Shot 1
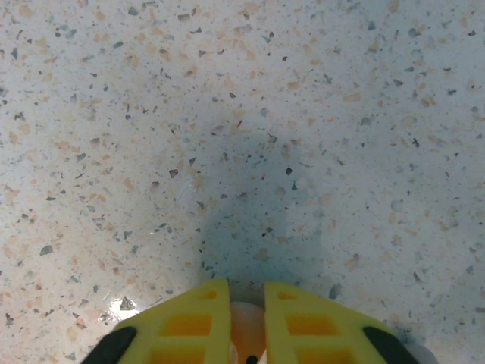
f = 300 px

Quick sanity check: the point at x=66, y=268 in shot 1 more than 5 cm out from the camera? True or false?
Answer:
True.
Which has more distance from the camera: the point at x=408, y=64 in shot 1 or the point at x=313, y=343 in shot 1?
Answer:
I think the point at x=408, y=64 in shot 1.
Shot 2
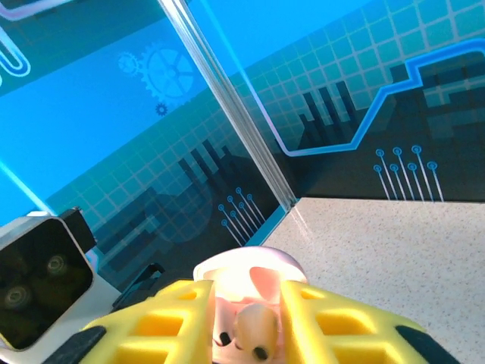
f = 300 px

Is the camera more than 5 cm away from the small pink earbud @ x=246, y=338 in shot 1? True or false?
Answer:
True.
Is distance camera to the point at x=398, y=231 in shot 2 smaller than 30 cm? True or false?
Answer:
False.
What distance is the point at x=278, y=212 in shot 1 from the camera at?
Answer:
Around 9.5 cm.
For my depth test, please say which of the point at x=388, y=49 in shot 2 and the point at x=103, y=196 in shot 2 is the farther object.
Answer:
The point at x=103, y=196 in shot 2 is the more distant one.
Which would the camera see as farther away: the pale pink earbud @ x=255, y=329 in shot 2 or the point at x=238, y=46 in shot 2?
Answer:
The point at x=238, y=46 in shot 2 is deeper.
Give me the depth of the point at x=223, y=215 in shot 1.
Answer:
Around 9.5 cm.
